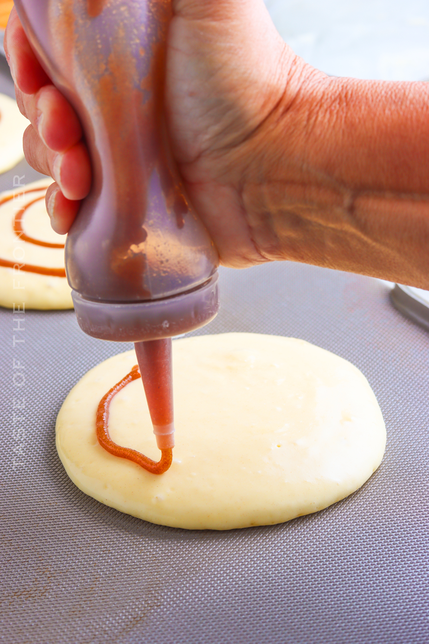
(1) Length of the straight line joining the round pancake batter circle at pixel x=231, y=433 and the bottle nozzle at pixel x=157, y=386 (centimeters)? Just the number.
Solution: 9.0
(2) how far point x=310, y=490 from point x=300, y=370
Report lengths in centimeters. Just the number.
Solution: 7.9
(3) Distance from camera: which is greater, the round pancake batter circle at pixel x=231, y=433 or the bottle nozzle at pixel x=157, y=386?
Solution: round pancake batter circle
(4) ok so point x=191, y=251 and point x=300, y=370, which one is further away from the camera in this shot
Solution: point x=300, y=370
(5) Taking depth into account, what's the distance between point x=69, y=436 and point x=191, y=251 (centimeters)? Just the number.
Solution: 14.8
